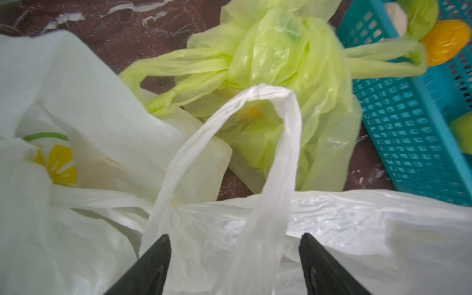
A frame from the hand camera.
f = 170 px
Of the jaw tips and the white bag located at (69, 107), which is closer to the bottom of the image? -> The jaw tips
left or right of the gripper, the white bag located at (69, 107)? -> Left
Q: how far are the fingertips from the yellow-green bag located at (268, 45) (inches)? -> Approximately 4.7 in
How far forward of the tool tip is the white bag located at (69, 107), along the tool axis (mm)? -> Approximately 40 mm
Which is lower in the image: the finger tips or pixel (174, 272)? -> Pixel (174, 272)
